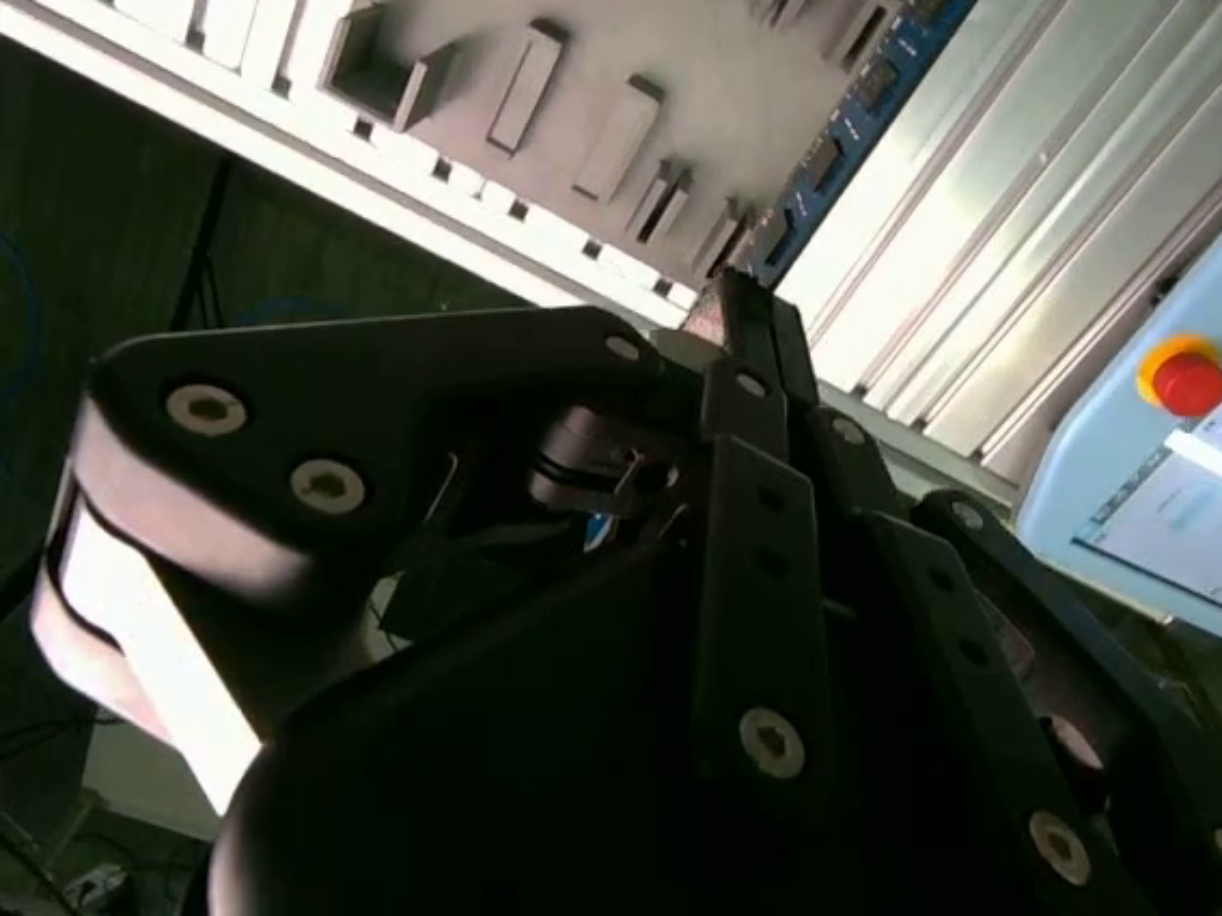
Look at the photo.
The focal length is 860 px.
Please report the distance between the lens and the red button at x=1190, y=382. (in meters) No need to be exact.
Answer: Around 0.38 m
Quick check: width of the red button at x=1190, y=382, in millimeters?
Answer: Around 28 mm
